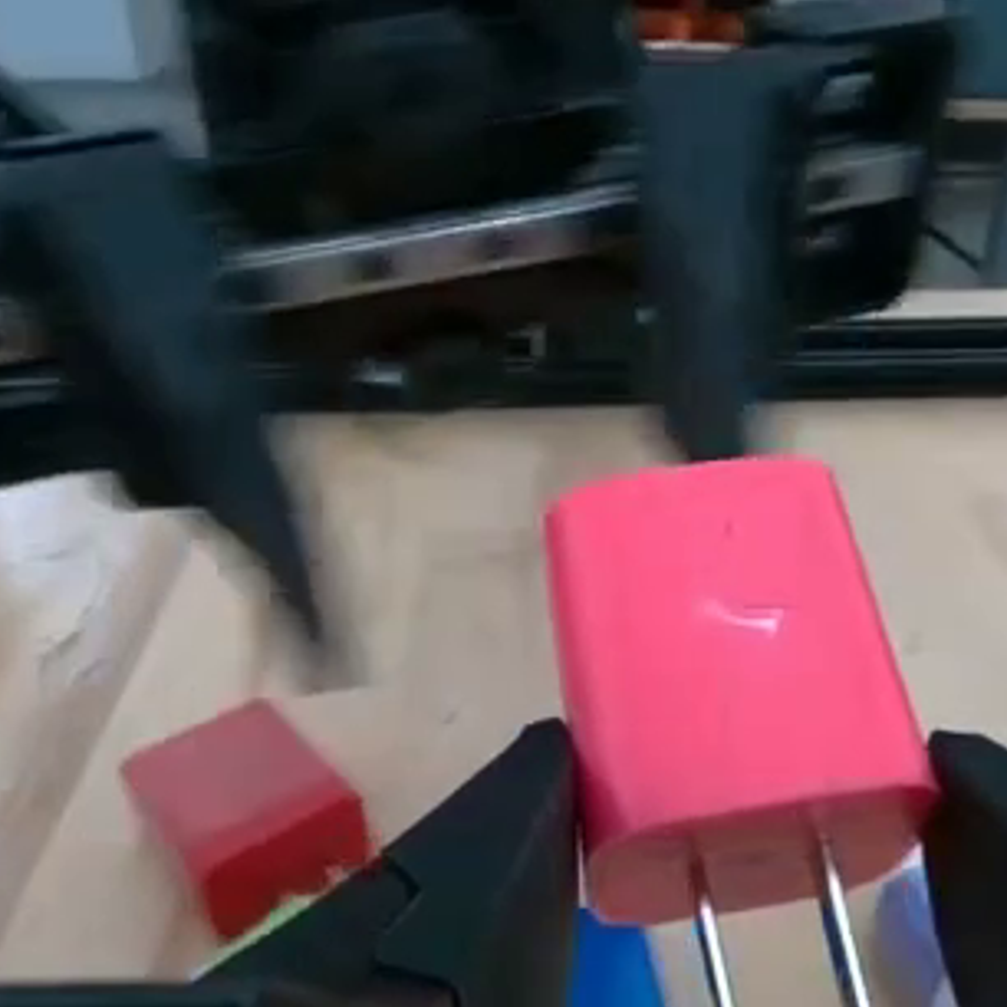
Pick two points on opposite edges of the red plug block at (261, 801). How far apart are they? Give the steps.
Actual size ≈ 4.3 cm
Opposite edges: (179, 855), (325, 760)
Size in pixels = √((325 - 179)² + (855 - 760)²) = 174 px
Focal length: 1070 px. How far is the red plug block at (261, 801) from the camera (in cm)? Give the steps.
Depth = focal length × actual size / size in pixels = 1070 × 4.3 / 174 = 26.4 cm
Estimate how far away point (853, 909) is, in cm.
28.7
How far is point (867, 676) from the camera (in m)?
0.101
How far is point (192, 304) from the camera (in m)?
0.140
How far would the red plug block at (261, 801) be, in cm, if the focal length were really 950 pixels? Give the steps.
Depth = focal length × actual size / size in pixels = 950 × 4.3 / 174 = 23.5 cm
